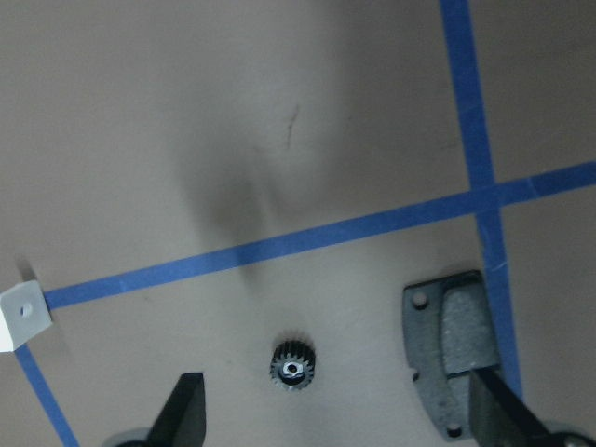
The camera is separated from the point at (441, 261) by 191 mm.
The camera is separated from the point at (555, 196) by 178 mm.
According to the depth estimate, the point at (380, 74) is 169 mm from the camera.
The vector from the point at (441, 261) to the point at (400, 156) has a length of 51 mm.
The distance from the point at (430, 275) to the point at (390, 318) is 28 mm.
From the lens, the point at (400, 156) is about 178 mm away.
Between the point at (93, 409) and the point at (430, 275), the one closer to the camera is the point at (430, 275).
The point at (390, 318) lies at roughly 203 mm from the camera.
